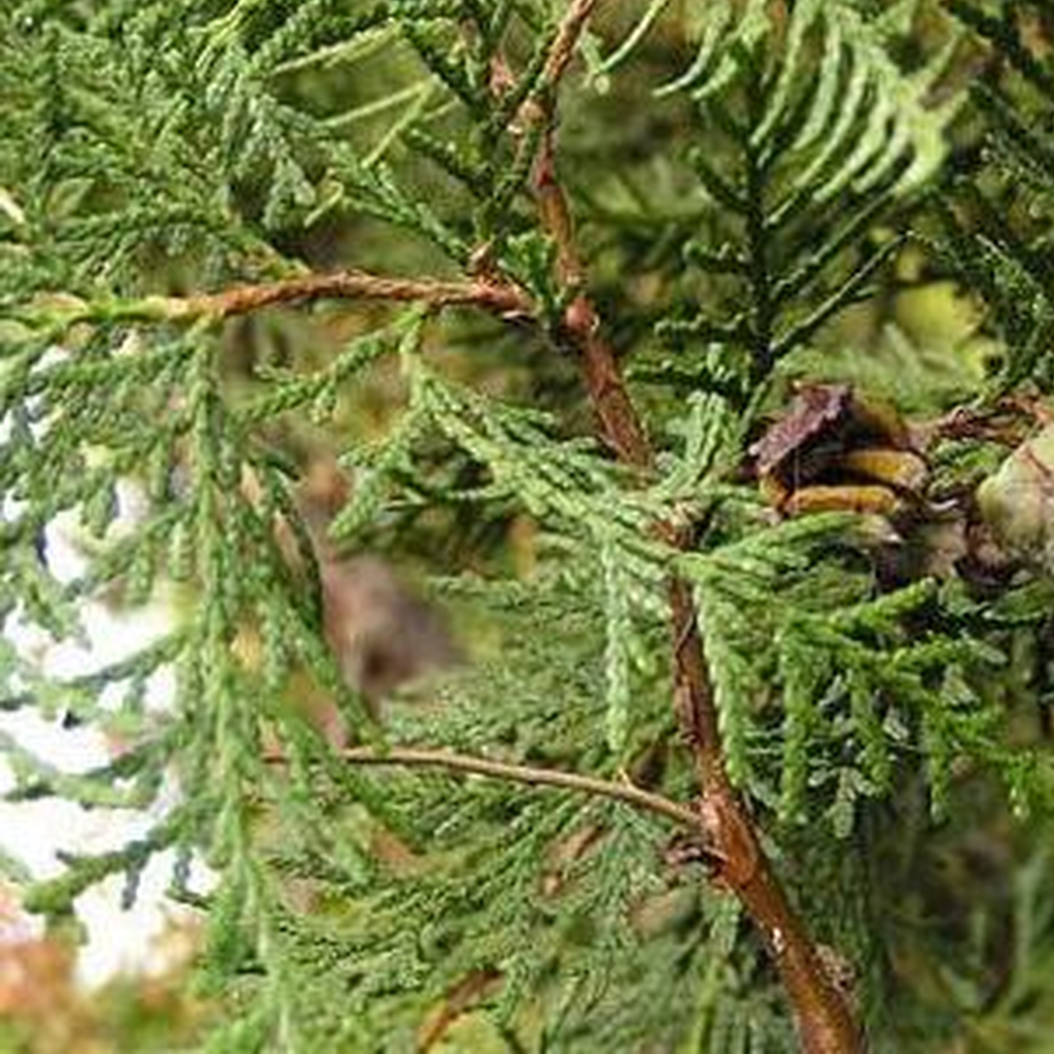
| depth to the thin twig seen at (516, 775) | 12.5 in |
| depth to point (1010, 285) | 12.8 in |
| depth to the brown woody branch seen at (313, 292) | 12.0 in |
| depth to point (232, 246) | 12.1 in |
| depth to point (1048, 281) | 12.8 in |
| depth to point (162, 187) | 12.0 in |
